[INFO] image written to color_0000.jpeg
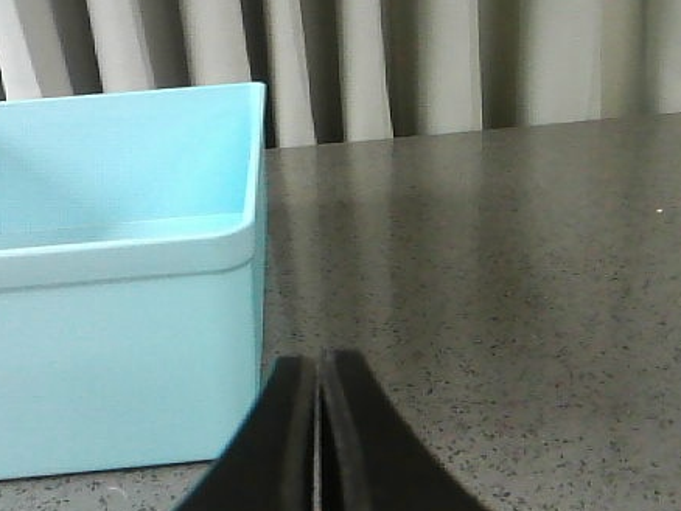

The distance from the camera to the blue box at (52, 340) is 281 millimetres.
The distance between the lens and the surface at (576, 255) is 482 millimetres.
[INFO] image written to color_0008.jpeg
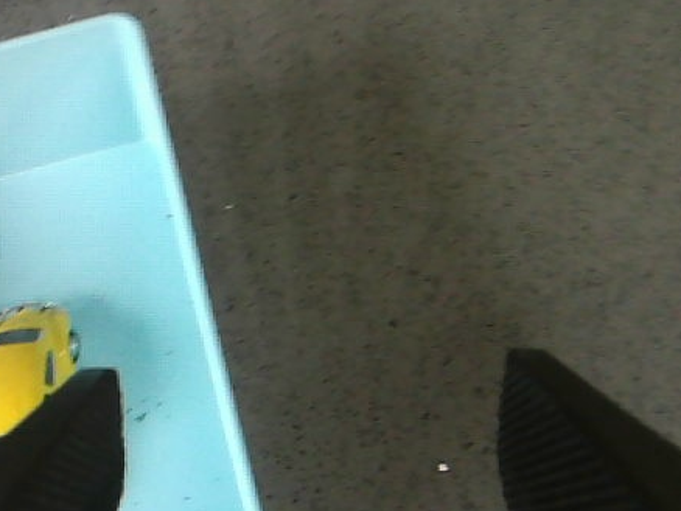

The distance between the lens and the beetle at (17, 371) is 363 millimetres.
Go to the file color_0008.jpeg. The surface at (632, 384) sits 411 millimetres from the camera.
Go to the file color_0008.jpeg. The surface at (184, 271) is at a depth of 424 millimetres.
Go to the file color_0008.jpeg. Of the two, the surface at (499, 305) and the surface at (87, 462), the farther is the surface at (499, 305).
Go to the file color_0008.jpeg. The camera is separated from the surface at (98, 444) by 103 millimetres.
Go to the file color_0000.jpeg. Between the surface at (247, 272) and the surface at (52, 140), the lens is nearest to the surface at (247, 272).
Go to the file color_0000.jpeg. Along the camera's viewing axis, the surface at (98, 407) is 296 millimetres out.
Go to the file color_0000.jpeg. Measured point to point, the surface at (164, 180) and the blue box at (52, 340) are 313 millimetres apart.
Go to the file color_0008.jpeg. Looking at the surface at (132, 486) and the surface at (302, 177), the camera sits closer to the surface at (132, 486).
